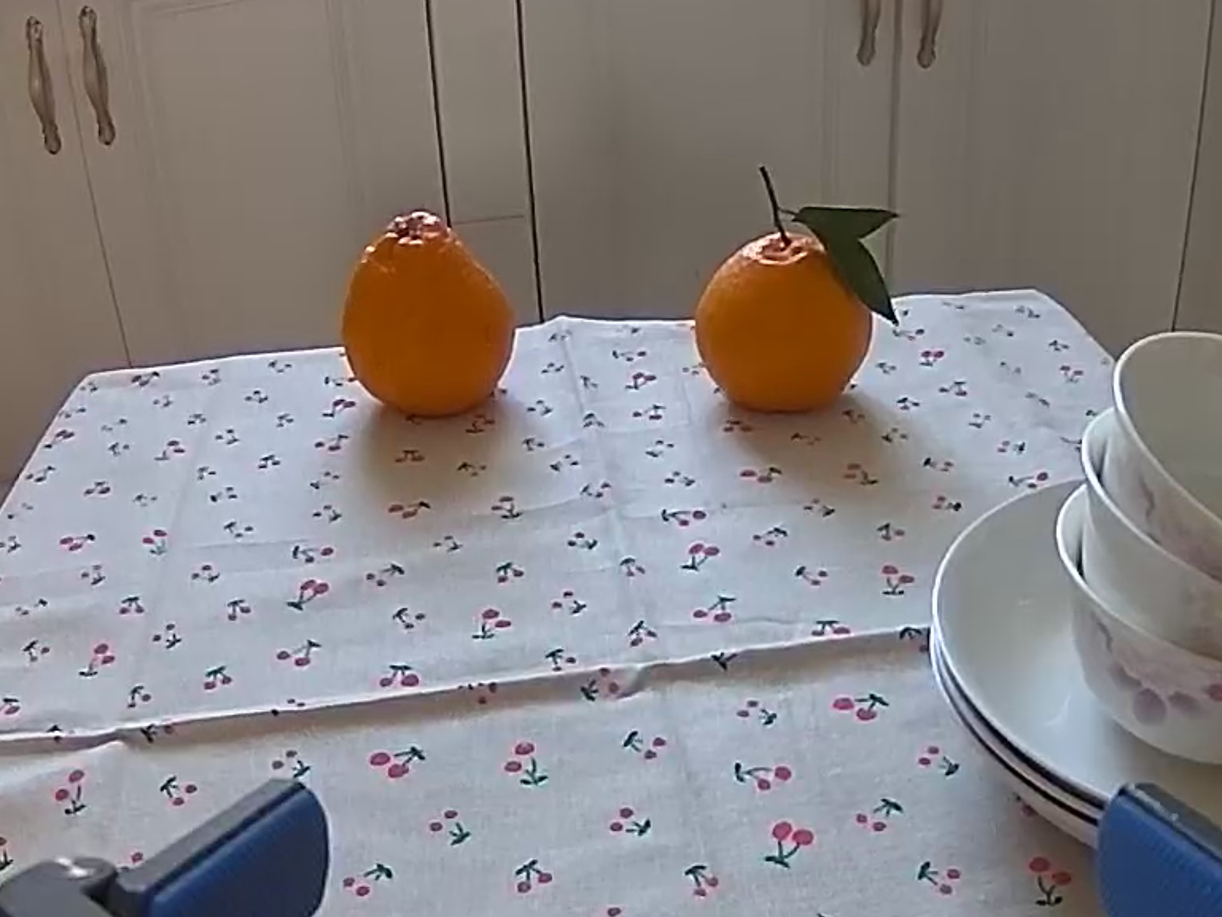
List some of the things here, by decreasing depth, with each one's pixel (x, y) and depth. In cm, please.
1. orange fruit: [777, 328], 52.7 cm
2. orange fruit: [428, 331], 52.3 cm

